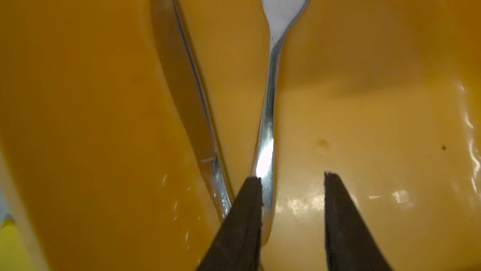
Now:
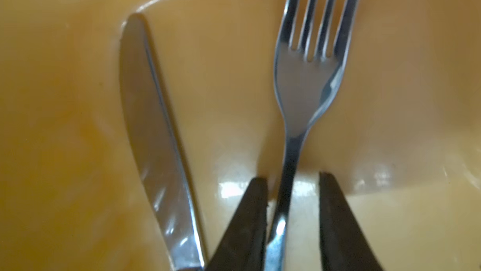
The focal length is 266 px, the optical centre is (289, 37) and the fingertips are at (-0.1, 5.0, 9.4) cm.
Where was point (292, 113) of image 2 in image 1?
[275, 21]
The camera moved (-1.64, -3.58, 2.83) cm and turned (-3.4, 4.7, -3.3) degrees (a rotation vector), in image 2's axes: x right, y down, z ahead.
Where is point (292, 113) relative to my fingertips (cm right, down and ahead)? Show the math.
Same point in image 1: (275, 21)
Lens distortion: small
With the camera's turn undone = (275, 21) rotated by (3.4, -4.7, 3.3) degrees = (254, 3)
Parallax in y = 3 − 113 = -110 px
Pixels from centre = 3 − 37 = -34 px
Depth = (focal length × move down − pixels from centre × move ahead) ÷ parallax = (266 × (-3.58) − (-34) × 2.83) ÷ (-110) = (-952.28 − (-96.22)) ÷ (-110) = -856.06 ÷ (-110) = 7.8 cm
Right of the camera = (x − centre x) × depth ÷ focal length = (292 − 289) × 7.8 ÷ 266 = 0.1 cm
Down from the camera = (y − centre y) × depth ÷ focal length = (113 − 37) × 7.8 ÷ 266 = 2.2 cm
Offset = (right, down, depth) − fingertips = (0.1, 2.2, 7.8) − (-0.1, 5.0, 9.4) = (0.2, -2.8, -1.6) cm
Would the fingertips close on that exact spot? no
